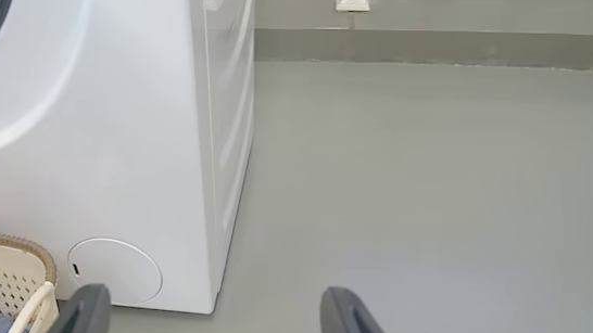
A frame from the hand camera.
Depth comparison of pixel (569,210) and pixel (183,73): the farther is pixel (569,210).
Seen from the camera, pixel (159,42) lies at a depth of 39.7 centimetres.
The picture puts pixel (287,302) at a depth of 63.3 centimetres.
